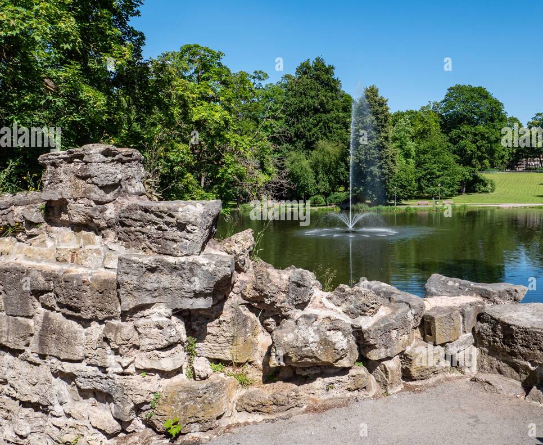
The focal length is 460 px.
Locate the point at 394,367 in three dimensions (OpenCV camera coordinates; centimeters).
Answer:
(164, 192, 604)

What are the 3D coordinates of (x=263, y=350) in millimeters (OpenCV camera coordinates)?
(-97, 1653, 5904)

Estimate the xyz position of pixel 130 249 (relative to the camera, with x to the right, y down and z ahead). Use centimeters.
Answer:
(-162, 31, 531)

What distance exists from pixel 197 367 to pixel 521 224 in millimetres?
32084

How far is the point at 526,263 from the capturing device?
62.3 ft

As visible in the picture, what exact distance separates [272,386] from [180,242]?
7.14 ft

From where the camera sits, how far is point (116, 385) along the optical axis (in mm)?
5108

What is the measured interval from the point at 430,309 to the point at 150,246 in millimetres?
3985

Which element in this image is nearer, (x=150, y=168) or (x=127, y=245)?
(x=127, y=245)

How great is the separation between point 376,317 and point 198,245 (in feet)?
8.67

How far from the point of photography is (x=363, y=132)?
43715 millimetres

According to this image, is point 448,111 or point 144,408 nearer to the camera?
point 144,408

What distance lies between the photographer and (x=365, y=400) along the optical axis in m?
5.74

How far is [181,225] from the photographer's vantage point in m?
5.02

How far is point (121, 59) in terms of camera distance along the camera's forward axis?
425 inches

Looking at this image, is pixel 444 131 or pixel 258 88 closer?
pixel 258 88

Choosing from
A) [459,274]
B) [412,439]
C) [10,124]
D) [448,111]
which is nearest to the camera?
[412,439]

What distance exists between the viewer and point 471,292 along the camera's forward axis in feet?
25.6

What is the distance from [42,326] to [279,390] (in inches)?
113

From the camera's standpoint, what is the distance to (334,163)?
43888 mm

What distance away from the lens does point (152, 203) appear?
5199mm

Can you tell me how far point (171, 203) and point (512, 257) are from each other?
19.2 meters

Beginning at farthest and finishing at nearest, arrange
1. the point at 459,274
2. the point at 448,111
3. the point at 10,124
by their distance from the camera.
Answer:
the point at 448,111
the point at 459,274
the point at 10,124
